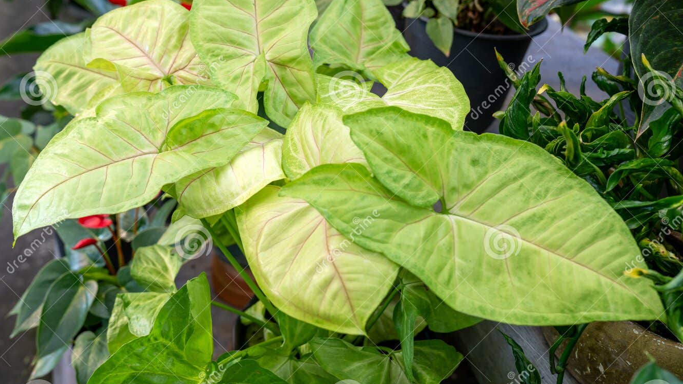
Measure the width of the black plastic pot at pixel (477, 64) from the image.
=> My estimate is 14.2 centimetres.
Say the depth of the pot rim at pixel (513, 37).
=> Looks like 91.1 centimetres.
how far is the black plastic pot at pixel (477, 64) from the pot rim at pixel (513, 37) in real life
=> Somewhere around 4.6 centimetres.
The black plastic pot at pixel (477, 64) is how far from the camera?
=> Close to 93.0 centimetres.
